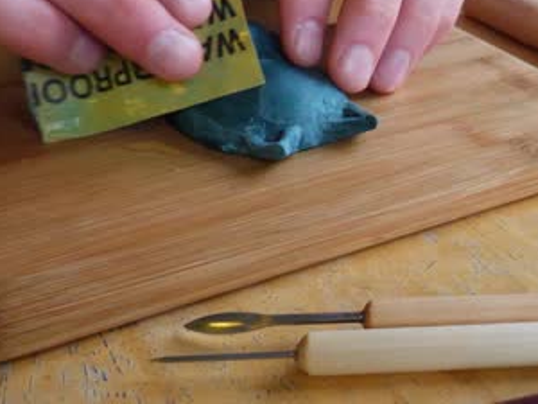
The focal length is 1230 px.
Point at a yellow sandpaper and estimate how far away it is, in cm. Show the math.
Position in the image: (140, 87)
Edges: (34, 117), (253, 45)
Apparent size = √((253 - 34)² + (117 - 45)²) = 231 px
Real size ≈ 7.2 cm
Distance = focal length · real size / apparent size = 1230 · 7.2 / 231 = 38.3 cm
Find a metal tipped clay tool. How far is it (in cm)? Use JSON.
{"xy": [526, 342], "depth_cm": 30.2}
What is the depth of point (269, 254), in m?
0.335
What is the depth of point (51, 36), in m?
0.373
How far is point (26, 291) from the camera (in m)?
0.316
